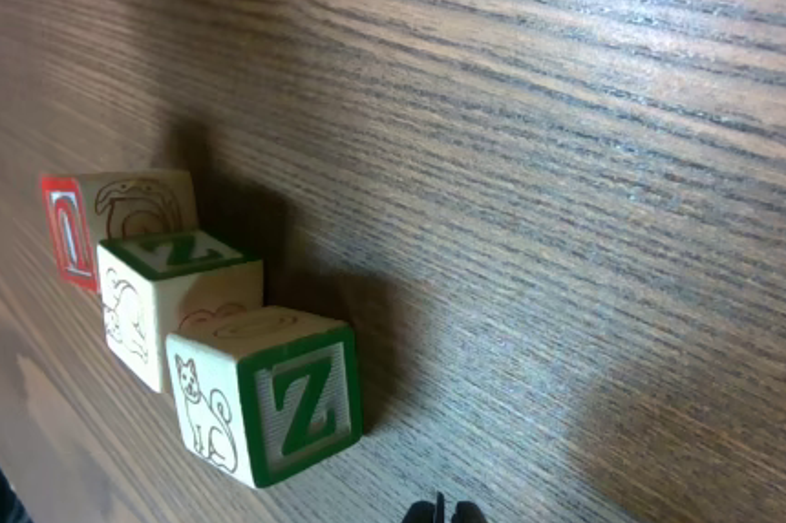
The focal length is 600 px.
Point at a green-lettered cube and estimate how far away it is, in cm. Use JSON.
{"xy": [262, 364], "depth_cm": 11.9}
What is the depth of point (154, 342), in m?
0.14
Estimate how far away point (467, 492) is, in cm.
12.3
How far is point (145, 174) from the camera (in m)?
0.15
